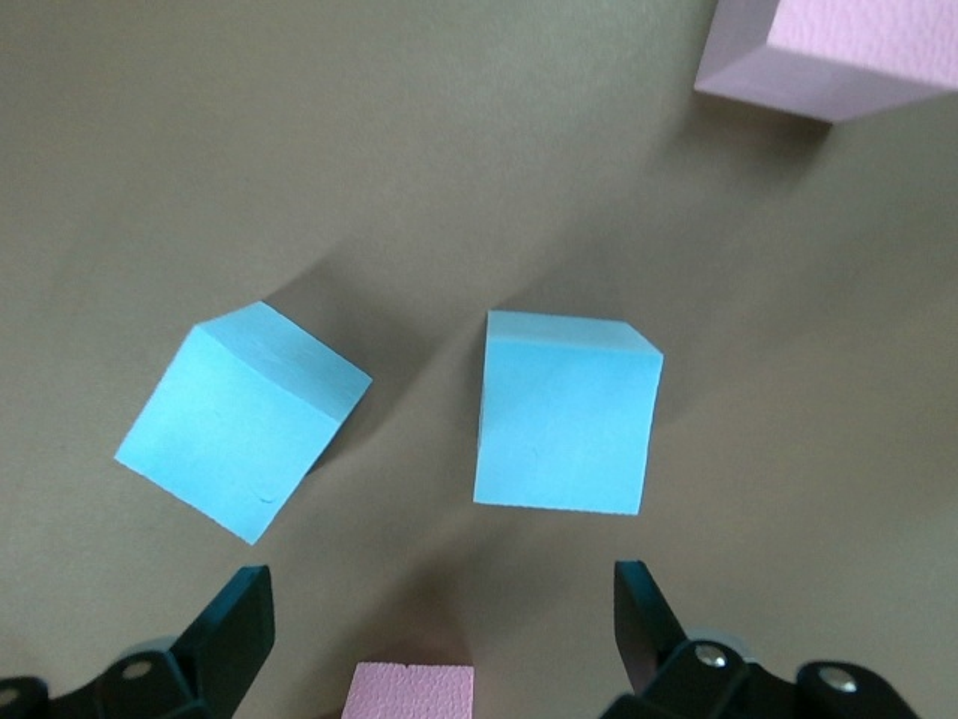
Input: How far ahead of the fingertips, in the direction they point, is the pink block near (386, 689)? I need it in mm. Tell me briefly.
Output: The pink block near (386, 689) is 107 millimeters ahead.
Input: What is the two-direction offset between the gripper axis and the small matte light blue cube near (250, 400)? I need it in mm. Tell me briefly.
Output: Move 68 millimeters to the left and 42 millimeters up.
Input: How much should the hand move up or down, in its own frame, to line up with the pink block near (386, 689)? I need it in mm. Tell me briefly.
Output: The gripper should go 115 millimeters down.
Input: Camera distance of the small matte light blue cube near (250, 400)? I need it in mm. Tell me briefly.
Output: Roughly 198 millimeters from the viewpoint.
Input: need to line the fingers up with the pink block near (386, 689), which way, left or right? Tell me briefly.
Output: Should be left.
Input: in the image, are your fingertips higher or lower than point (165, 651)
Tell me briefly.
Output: The fingertips are higher in the image.
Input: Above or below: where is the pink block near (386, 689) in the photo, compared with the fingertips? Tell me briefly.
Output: The pink block near (386, 689) appears below the fingertips in the photo.
